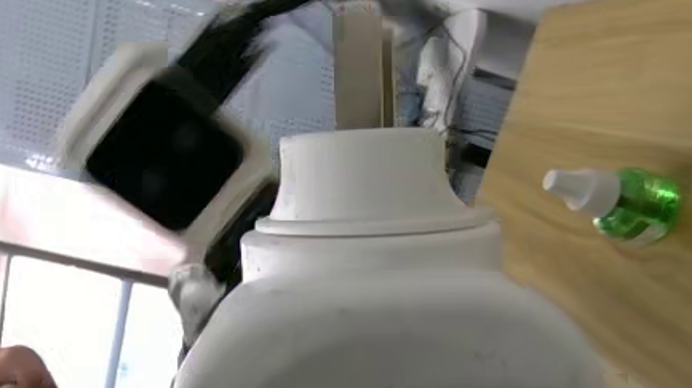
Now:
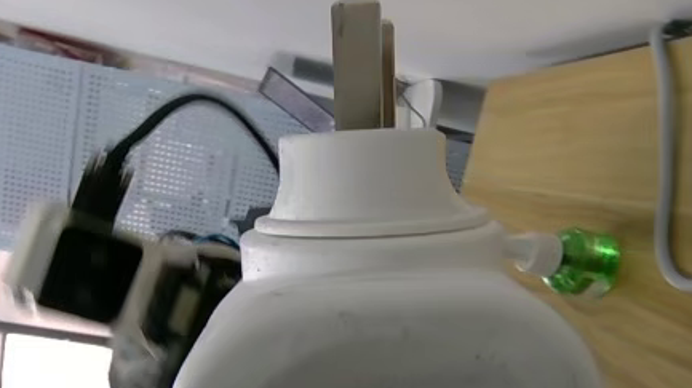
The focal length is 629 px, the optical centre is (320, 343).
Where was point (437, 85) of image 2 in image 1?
[481, 16]
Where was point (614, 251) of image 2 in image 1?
[674, 195]
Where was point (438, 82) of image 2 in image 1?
[483, 12]
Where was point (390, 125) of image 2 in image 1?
on the gripper
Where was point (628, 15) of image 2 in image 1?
out of view
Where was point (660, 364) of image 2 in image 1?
out of view
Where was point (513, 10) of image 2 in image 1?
out of view
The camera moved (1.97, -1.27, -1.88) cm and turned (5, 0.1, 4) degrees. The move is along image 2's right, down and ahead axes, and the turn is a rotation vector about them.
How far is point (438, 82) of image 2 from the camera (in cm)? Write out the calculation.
Match in image 1: (483, 12)
Lens distortion: small
Without the rotation = (483, 12) rotated by (-5, -0.1, -4) degrees = (455, 69)
Disparity in x = 455 − 438 = 17 px
Pixels from centre = 455 − 320 = 135 px
Depth = (focal length × move right − pixels from centre × move ahead) / disparity = (629 × 1.97 − 135 × (-1.88)) / 17 = (1239.13 − (-253.8)) / 17 = 1492.93 / 17 = 87.8 cm
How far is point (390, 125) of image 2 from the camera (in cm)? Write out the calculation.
Match in image 1: it moves with the camera, so can't triangulate
Depth by eye ≈ 8.7 cm
